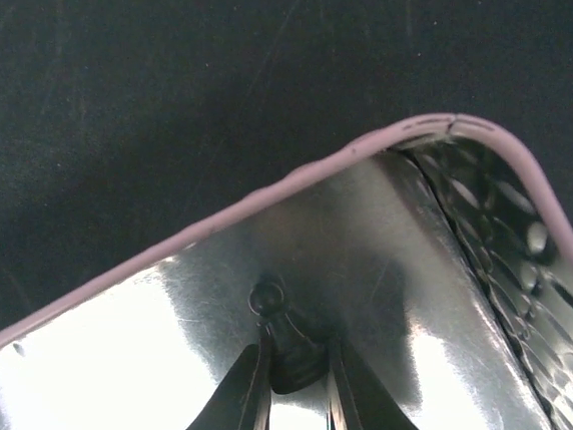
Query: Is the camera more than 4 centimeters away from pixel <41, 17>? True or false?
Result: true
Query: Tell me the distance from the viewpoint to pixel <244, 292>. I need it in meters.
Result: 0.098 meters
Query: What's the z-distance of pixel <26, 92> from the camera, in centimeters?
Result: 9.8 centimeters
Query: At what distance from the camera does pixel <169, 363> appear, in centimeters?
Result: 10.1 centimeters
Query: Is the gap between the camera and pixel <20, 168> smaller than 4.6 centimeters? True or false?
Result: false
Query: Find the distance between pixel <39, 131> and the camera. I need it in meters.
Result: 0.099 meters
